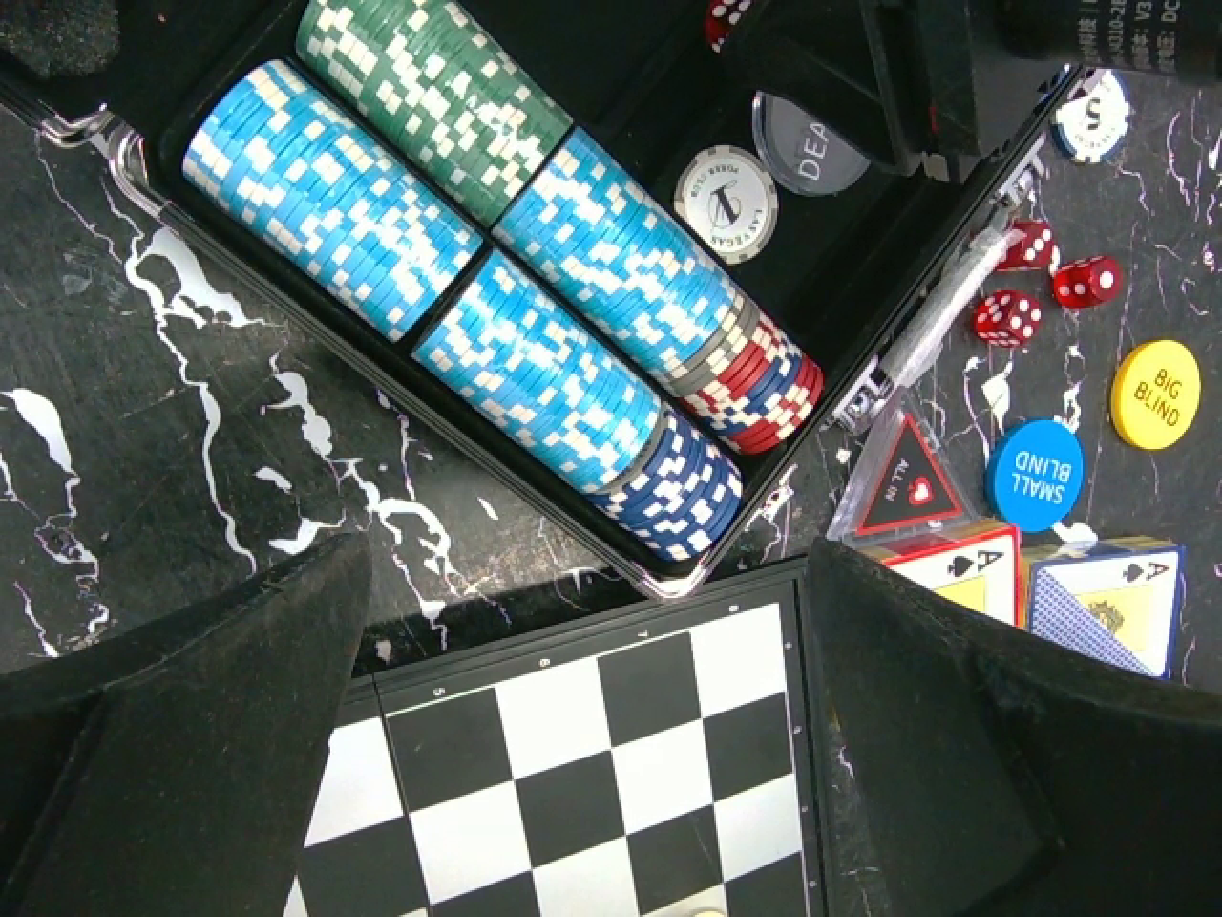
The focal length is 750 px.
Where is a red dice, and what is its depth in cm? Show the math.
Pixel: (1007, 316)
Edges: (1008, 291), (1008, 346)
Size in the image = 346 - 291 = 55 px
True size ≈ 2.2 cm
Distance from the camera = focal length * true size / size in the image = 750 * 2.2 / 55 = 30.0 cm
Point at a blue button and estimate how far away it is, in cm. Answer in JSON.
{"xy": [1037, 469], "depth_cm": 32.4}
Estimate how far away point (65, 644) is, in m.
0.23
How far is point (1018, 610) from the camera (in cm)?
31.2
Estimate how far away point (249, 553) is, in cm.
23.7
